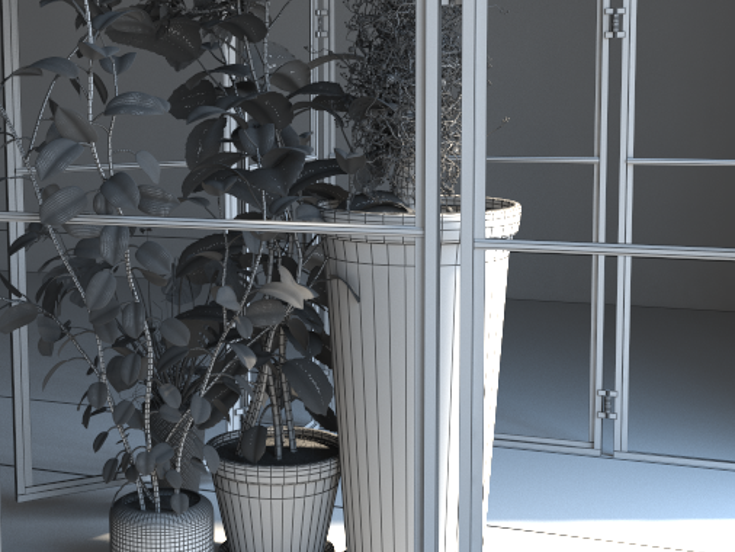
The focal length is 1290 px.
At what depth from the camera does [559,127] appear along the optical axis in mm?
8356

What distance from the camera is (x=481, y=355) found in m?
2.64

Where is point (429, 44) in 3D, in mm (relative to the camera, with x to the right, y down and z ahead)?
(122, -461, 2565)

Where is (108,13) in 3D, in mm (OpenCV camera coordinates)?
(-566, -574, 2764)

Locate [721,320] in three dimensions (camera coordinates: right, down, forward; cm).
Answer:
(210, 26, 790)

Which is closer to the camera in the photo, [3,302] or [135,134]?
[3,302]

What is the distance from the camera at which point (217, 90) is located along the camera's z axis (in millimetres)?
4327

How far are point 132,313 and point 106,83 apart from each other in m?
6.47

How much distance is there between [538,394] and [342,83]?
11.3 feet

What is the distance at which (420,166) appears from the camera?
262cm

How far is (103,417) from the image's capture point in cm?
554

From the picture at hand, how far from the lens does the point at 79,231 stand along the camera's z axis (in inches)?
119

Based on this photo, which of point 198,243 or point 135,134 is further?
point 135,134

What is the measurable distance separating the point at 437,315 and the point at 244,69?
1484mm

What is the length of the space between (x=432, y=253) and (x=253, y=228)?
0.40 m

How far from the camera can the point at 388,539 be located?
3590 millimetres

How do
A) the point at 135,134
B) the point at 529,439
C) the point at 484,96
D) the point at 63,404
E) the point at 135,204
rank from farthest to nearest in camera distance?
1. the point at 135,134
2. the point at 63,404
3. the point at 529,439
4. the point at 135,204
5. the point at 484,96

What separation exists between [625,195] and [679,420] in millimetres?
1205

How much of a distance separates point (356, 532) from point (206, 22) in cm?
149

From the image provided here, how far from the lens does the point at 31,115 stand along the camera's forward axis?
9569 millimetres

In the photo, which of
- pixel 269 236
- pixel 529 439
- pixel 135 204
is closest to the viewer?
pixel 135 204

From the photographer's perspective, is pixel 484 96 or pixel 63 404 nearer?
pixel 484 96

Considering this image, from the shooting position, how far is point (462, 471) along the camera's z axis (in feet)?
8.77
